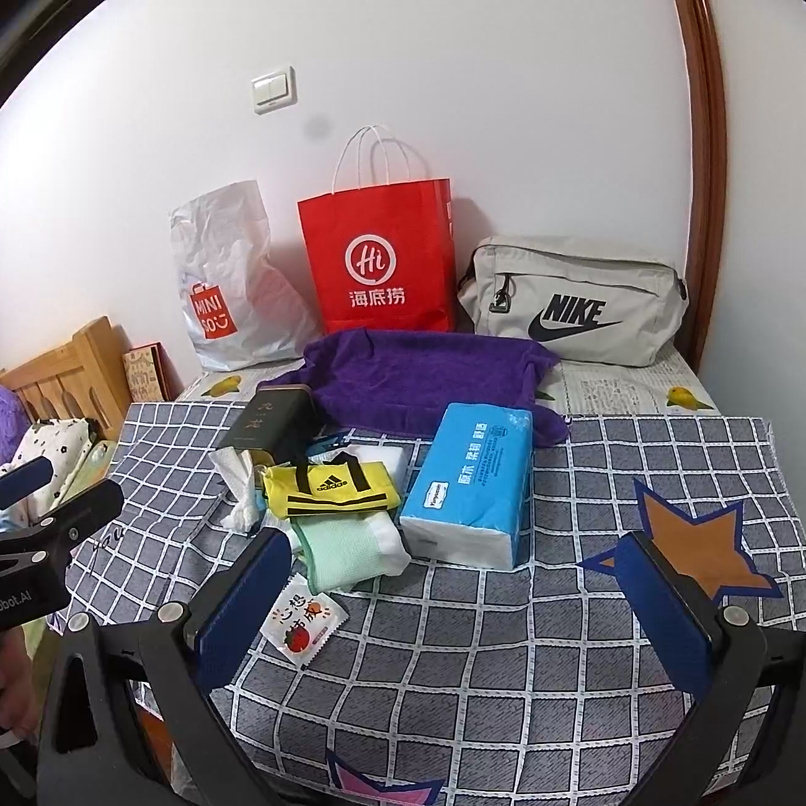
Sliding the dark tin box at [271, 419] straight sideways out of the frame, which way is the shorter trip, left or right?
Left.
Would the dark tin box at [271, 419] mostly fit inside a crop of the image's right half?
No.
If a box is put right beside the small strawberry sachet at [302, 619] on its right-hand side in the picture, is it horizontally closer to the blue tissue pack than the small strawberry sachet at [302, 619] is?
Yes.
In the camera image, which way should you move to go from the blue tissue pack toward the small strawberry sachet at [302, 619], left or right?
Left.
